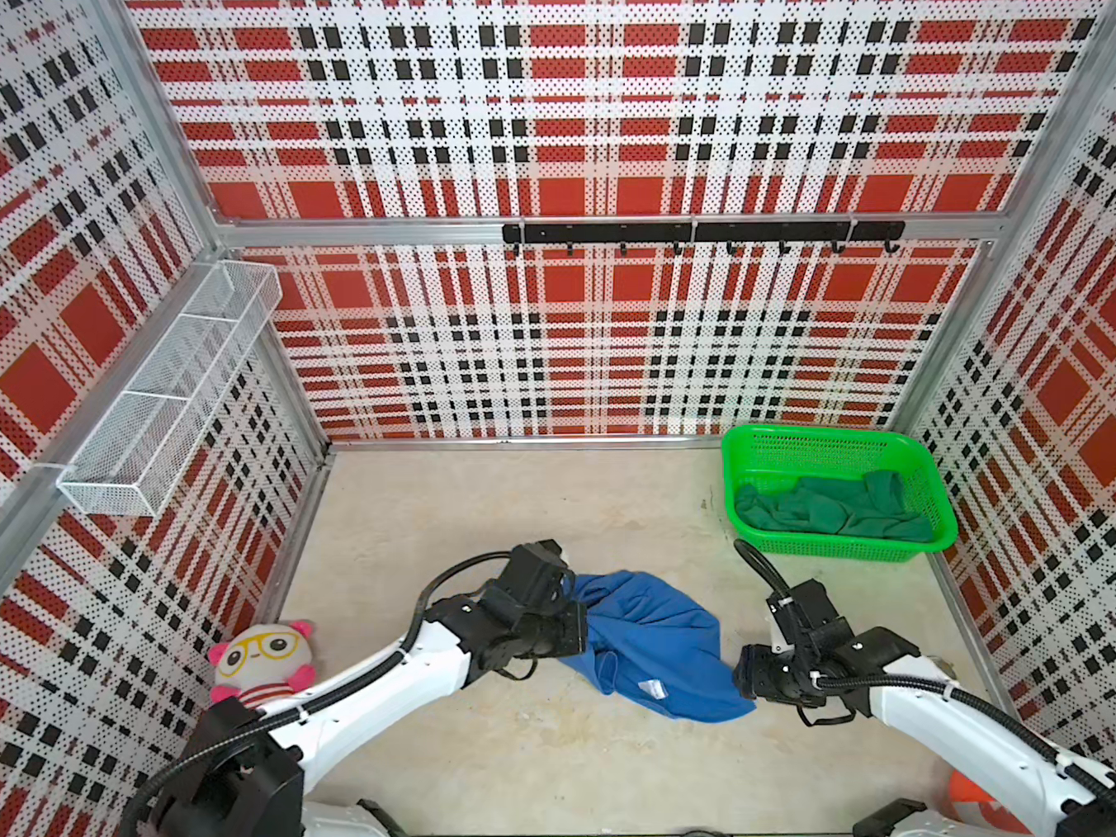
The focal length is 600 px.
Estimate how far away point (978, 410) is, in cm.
101.2
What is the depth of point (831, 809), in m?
0.82
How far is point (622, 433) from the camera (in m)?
1.28
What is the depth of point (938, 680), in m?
0.55
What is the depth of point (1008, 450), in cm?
94.6
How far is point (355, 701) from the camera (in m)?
0.48
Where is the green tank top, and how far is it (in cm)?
(872, 506), 110.9 cm
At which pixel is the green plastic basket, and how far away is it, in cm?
(837, 494), 114.7 cm
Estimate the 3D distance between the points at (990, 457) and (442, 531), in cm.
93.6
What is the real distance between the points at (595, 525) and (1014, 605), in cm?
67.8
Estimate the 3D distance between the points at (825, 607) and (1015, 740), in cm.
21.9
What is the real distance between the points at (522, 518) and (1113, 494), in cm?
85.6
